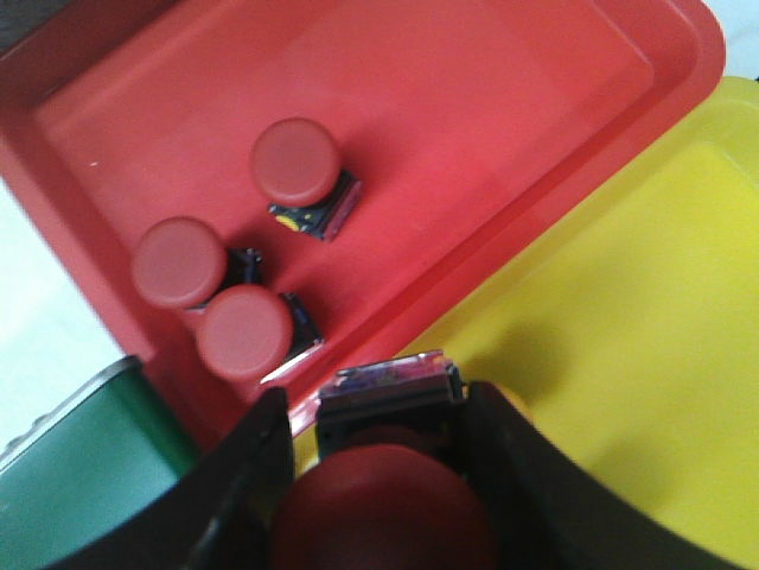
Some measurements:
Query: Planning a pinch grasp on the red button near column 297, row 154: how wide is it?
A) 0.7 centimetres
B) 1.2 centimetres
C) 3.6 centimetres
D) 2.0 centimetres
Result: C
Query: I'd like the distance from the camera to the yellow tray near column 620, row 323.
A) 8.7 centimetres
B) 19.9 centimetres
C) 30.0 centimetres
D) 13.2 centimetres
Result: C
Query: Which lies at a shorter distance from the camera: the red button near column 297, row 154 or the red tray near column 478, row 115?
A) the red button
B) the red tray
Result: A
